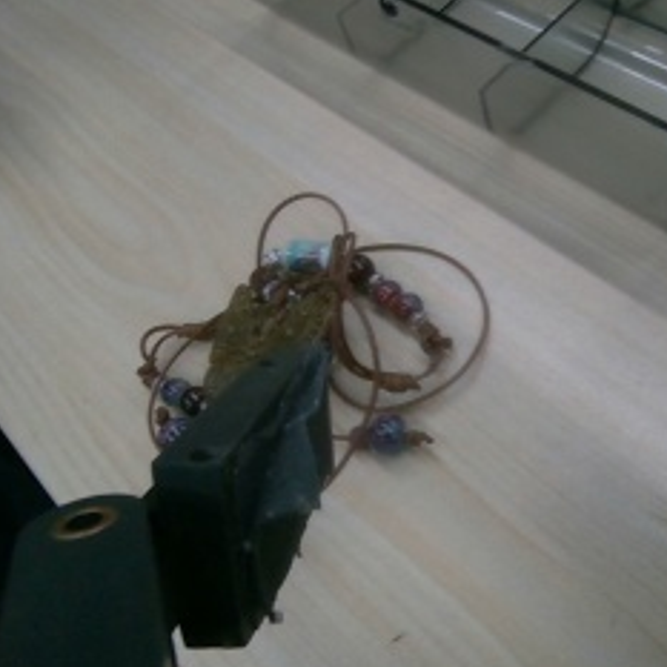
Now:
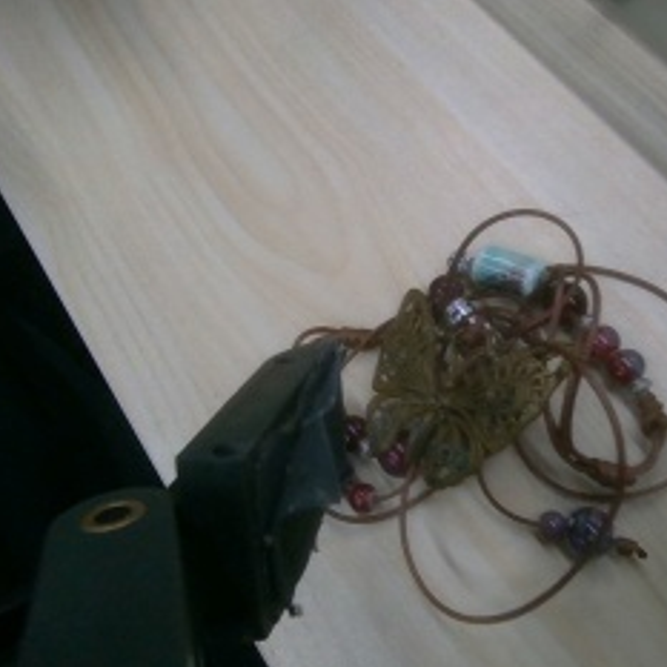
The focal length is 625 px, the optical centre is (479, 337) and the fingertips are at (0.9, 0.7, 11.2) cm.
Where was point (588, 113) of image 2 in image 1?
[371, 140]
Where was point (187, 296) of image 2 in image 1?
[59, 331]
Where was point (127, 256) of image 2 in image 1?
[7, 311]
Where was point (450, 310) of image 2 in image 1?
[266, 291]
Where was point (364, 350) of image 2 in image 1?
[200, 337]
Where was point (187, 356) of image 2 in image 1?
[60, 377]
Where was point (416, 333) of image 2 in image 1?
[241, 312]
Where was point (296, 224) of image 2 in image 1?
[149, 261]
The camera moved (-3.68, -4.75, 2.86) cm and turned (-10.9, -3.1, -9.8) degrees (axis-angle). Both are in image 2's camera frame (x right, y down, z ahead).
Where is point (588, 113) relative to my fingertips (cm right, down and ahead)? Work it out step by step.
Same point in image 1: (371, 140)
Lens distortion: small
With the camera's turn undone = (371, 140) rotated by (10.9, 3.1, 9.8) degrees = (446, -13)
Disparity in x = 446 − 588 = -142 px
Pixels from centre = 446 − 479 = -33 px
Depth = (focal length × move right − pixels from centre × move ahead) / disparity = (625 × (-3.68) − (-33) × 2.86) / (-142) = (-2300 − (-94.38)) / (-142) = -2205.62 / (-142) = 15.5 cm
Right of the camera = (x − centre x) × depth / focal length = (588 − 479) × 15.5 / 625 = 2.7 cm
Down from the camera = (y − centre y) × depth / focal length = (113 − 337) × 15.5 / 625 = -5.6 cm
From the fingertips = (right, down, depth) − fingertips = (2.7, -5.6, 15.5) − (0.9, 0.7, 11.2) = (1.8, -6.3, 4.3) cm
Between the fingers? no
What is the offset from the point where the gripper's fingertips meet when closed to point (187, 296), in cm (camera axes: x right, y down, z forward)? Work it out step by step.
Same point in image 1: (59, 331)
Lens distortion: small
With the camera's turn undone = (59, 331) rotated by (10.9, 3.1, 9.8) degrees = (112, 144)
Disparity in y = 144 − 296 = -152 px
Pixels from centre = 144 − 337 = -193 px
Depth = (focal length × move down − pixels from centre × move ahead) / disparity = (625 × (-4.75) − (-193) × 2.86) / (-152) = (-2968.75 − (-551.98)) / (-152) = -2416.77 / (-152) = 15.9 cm
Right of the camera = (x − centre x) × depth / focal length = (187 − 479) × 15.9 / 625 = -7.4 cm
Down from the camera = (y − centre y) × depth / focal length = (296 − 337) × 15.9 / 625 = -1.0 cm
From the fingertips = (right, down, depth) − fingertips = (-7.4, -1.0, 15.9) − (0.9, 0.7, 11.2) = (-8.3, -1.7, 4.7) cm
Between the fingers? no
